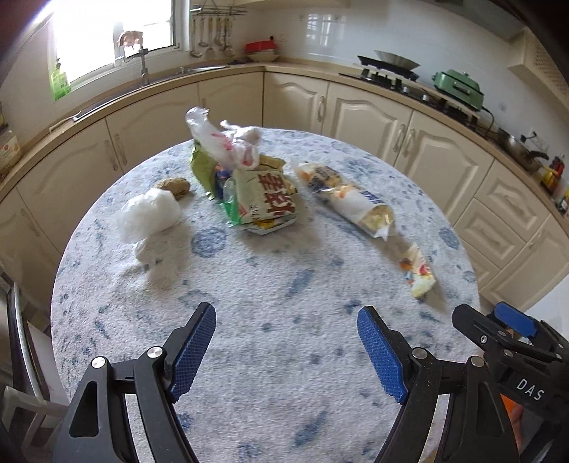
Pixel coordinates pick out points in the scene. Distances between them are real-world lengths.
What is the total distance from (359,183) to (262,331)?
286 millimetres

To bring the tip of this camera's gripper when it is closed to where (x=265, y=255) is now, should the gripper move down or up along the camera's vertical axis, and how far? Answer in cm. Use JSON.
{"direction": "up", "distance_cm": 2.8}

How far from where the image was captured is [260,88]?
1036 millimetres

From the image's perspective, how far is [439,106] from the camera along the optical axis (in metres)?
0.71

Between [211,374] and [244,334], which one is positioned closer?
[211,374]

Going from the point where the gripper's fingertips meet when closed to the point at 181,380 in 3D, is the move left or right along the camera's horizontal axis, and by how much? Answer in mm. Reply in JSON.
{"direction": "left", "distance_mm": 38}

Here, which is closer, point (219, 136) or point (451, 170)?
point (219, 136)

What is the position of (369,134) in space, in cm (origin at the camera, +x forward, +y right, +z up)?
(90.4, 40.6, 54.5)

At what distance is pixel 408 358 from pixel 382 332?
19 millimetres

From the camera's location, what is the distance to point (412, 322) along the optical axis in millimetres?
186

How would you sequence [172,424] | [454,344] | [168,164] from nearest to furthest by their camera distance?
[172,424] → [454,344] → [168,164]

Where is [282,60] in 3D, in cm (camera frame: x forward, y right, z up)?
(128.2, -1.7, 148.6)

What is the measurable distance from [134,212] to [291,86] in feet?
3.77

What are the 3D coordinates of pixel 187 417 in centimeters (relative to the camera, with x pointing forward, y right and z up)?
(11.5, -7.1, -12.3)

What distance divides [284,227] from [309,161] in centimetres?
19.3

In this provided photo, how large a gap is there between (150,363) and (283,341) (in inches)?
4.56

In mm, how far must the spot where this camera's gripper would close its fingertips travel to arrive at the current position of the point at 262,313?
57

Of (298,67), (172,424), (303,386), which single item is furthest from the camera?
(298,67)

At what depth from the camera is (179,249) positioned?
21.8 cm

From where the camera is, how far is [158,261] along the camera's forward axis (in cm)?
20.3

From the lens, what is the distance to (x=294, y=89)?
0.96 meters

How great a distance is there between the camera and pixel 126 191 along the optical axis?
270 millimetres

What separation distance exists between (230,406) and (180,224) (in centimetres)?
20.2

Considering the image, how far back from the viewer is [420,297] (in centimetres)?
20.5

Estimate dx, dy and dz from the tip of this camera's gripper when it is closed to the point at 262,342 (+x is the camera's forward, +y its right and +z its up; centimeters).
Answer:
(3.0, -1.7, -3.8)

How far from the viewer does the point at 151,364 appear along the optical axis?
6.1 centimetres
